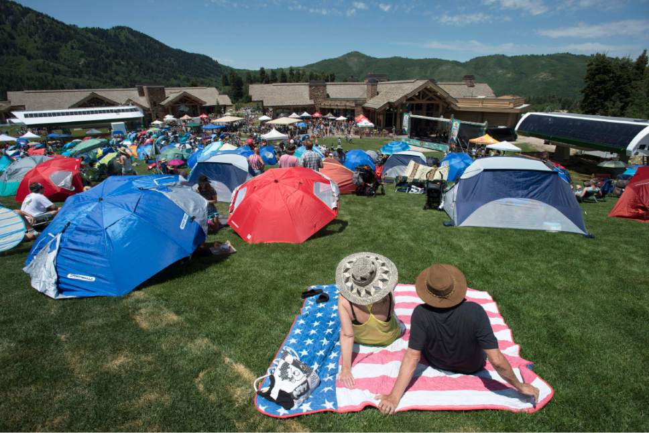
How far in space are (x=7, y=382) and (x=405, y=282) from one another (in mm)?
5566

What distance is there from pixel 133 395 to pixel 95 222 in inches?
121

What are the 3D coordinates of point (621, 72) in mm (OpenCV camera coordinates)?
(31188, -15084, 32656)

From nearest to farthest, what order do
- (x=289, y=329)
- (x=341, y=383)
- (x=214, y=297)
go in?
1. (x=341, y=383)
2. (x=289, y=329)
3. (x=214, y=297)

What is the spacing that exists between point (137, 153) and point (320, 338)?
20.0 meters

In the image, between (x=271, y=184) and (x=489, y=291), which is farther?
(x=271, y=184)

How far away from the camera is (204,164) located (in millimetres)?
10773

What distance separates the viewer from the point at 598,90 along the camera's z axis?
111 ft

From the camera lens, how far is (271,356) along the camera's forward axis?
3963mm

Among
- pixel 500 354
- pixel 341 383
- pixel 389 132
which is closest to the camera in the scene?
pixel 500 354

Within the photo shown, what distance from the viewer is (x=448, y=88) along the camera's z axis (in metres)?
38.3

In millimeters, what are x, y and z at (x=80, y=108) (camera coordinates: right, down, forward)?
(-29794, -13237, 38062)

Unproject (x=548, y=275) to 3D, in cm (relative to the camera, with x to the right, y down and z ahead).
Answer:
(422, 111, 588)

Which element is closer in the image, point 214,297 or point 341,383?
point 341,383

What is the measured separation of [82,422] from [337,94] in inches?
1665

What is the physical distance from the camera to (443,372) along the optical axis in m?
3.47

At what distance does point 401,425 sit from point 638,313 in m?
4.42

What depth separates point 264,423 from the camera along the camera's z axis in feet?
10.3

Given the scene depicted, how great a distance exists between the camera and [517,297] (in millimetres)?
5164

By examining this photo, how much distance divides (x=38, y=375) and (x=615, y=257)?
1010 cm

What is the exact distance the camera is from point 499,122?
3005 centimetres

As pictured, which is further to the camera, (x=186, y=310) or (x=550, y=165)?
(x=550, y=165)

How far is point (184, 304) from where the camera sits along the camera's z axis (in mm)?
5113
